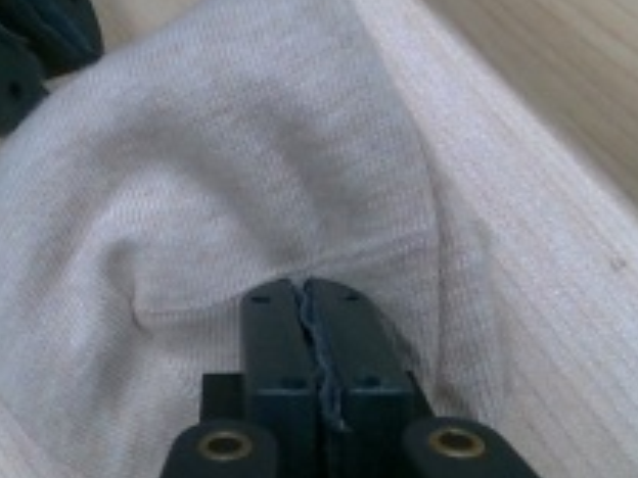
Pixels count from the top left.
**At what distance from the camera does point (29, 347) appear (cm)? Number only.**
9.3

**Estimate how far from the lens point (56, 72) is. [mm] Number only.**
115

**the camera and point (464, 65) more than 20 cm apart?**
no

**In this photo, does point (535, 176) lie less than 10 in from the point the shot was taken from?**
yes

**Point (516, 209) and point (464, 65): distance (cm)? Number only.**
3.1

